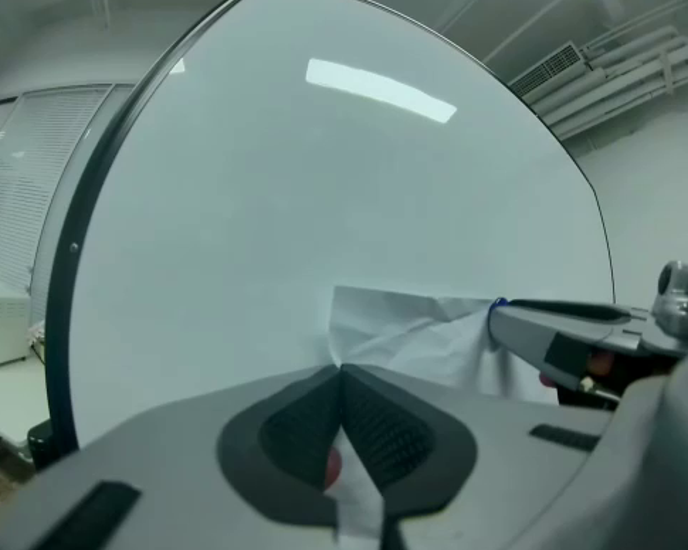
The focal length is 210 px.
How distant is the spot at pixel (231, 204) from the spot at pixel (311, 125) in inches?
3.0
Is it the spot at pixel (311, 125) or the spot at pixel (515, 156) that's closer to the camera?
spot at pixel (311, 125)
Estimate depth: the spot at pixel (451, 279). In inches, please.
5.7
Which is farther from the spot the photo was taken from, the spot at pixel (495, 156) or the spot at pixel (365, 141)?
spot at pixel (495, 156)
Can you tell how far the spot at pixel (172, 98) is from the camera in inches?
3.9
